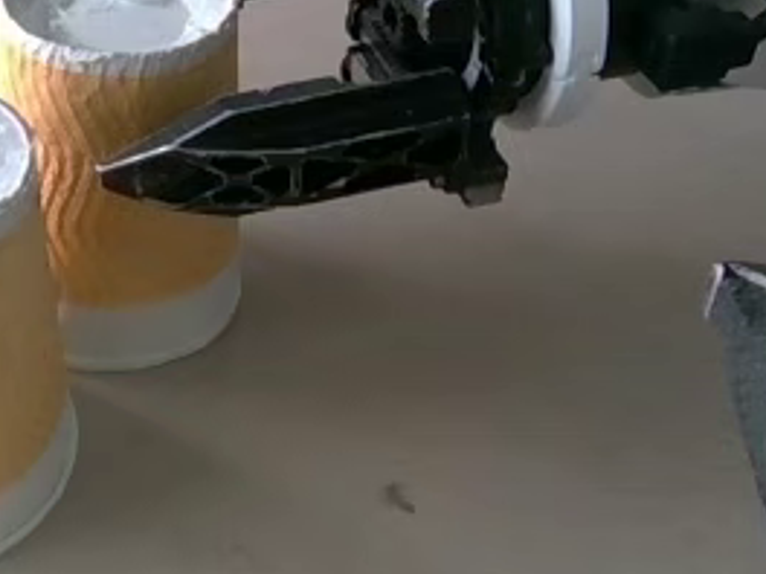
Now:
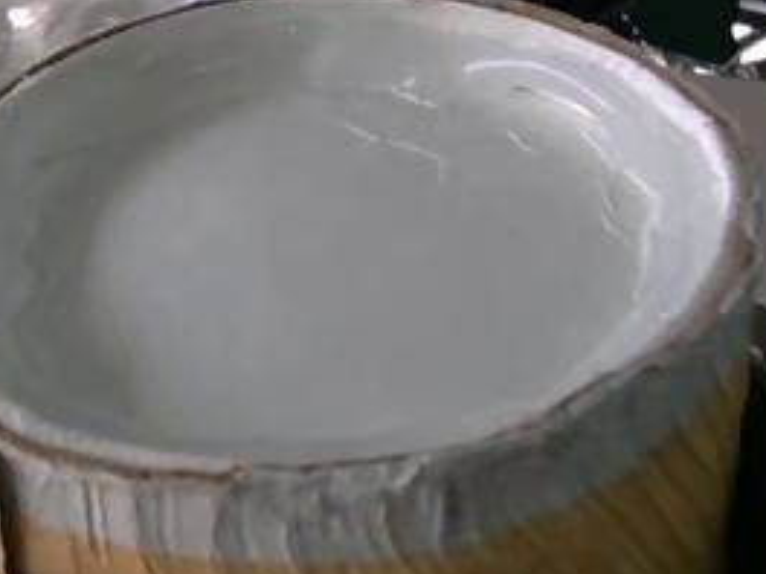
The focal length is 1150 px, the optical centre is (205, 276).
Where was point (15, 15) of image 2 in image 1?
out of view
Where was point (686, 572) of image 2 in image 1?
on the gripper
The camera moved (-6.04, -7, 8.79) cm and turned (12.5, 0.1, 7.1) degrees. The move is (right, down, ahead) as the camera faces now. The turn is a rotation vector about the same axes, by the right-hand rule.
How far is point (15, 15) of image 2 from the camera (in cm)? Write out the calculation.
Same point in image 1: out of view, so can't triangulate
Depth by eye ≈ 64.1 cm
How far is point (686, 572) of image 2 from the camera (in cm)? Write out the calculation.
Same point in image 1: it moves with the camera, so can't triangulate
Depth by eye ≈ 6.5 cm
